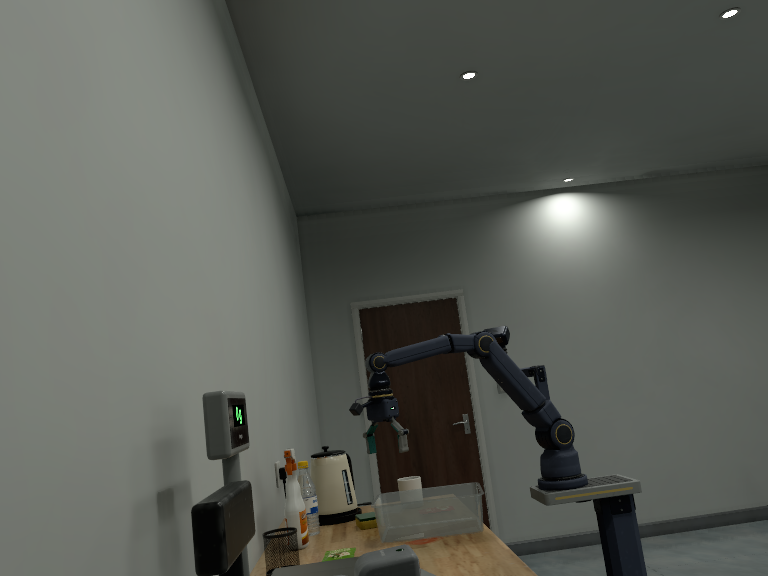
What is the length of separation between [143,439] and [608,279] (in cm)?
481.4

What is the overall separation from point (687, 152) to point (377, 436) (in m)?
3.177

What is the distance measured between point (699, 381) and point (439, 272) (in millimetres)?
2230

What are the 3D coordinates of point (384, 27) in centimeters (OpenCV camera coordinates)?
(0.2, -108.9, 269.5)

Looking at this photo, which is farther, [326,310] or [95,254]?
[326,310]

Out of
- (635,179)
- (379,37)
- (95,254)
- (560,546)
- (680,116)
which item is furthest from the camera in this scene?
(635,179)

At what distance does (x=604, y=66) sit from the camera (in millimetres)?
3295

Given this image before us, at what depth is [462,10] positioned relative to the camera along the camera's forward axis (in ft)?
8.677

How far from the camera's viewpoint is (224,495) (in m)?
0.589

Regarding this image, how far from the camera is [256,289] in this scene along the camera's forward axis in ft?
7.584

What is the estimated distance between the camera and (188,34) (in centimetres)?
161.2

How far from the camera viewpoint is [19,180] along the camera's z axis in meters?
0.648

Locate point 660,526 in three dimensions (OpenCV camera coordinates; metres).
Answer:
(2.097, 1.809, 4.888)

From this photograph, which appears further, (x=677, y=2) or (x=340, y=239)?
(x=340, y=239)

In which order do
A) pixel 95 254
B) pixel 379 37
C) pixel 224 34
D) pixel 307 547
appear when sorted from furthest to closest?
pixel 379 37 → pixel 224 34 → pixel 307 547 → pixel 95 254

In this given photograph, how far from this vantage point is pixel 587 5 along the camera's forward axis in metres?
2.725

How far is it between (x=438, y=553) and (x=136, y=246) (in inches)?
39.87

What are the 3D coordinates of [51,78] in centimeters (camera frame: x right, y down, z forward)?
(-39.0, -24.5, 75.5)

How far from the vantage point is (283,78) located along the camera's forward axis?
3.004 metres

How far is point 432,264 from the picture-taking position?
5.179m

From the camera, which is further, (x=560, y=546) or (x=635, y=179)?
(x=635, y=179)

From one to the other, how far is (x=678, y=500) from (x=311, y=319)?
3149 mm

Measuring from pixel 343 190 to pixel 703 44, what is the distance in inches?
96.87
